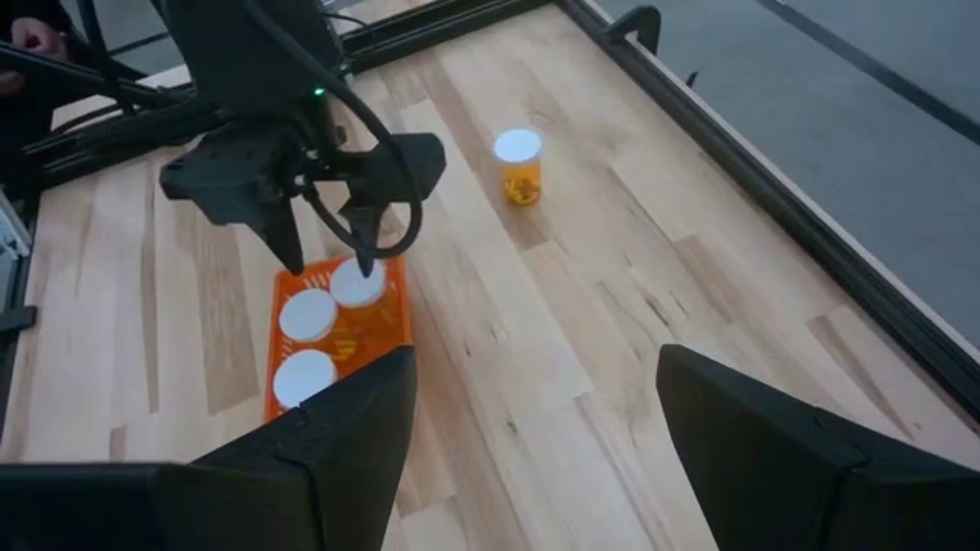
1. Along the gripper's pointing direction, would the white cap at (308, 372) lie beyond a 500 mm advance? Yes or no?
No.
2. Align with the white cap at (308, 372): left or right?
left
